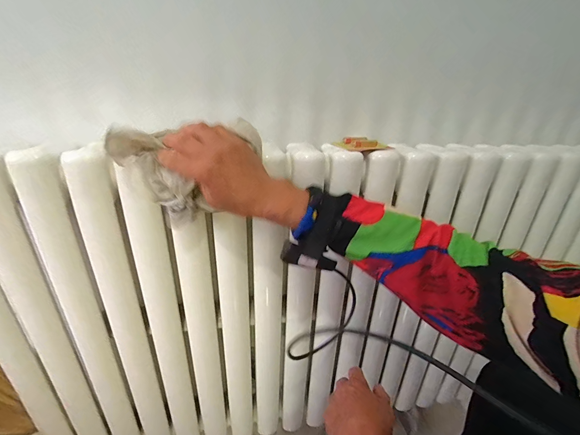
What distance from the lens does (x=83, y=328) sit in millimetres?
447

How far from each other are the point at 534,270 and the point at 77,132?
58.7 centimetres

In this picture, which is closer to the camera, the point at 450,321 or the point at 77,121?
the point at 450,321

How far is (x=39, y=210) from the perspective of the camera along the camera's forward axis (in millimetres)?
369

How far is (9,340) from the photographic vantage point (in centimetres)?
43.1

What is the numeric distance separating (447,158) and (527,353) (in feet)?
0.990

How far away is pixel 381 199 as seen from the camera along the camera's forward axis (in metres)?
0.444

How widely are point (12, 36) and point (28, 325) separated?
1.370 ft

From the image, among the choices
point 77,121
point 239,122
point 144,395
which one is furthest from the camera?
point 144,395

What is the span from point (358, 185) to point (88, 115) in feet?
1.403

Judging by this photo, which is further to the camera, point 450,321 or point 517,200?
point 517,200

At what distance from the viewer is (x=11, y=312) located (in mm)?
418

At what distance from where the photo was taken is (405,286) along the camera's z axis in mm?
311

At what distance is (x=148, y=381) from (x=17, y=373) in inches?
8.04

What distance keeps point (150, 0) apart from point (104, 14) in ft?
0.224

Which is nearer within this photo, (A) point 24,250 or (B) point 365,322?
(A) point 24,250

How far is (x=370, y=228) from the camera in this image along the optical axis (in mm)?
327

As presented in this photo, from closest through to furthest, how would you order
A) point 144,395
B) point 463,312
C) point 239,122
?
point 463,312
point 239,122
point 144,395

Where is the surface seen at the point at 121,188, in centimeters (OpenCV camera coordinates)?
(-22.3, -3.9, 36.2)

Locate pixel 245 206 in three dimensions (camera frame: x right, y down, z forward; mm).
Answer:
(-55, -13, 333)

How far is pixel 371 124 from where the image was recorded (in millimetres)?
533

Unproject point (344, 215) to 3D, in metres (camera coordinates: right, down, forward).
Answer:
(0.065, -0.002, 0.323)

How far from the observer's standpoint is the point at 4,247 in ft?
1.244
